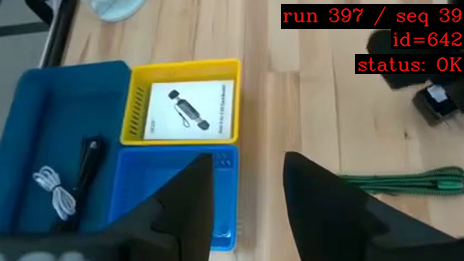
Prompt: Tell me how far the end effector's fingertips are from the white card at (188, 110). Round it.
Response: About 35 centimeters from the white card at (188, 110).

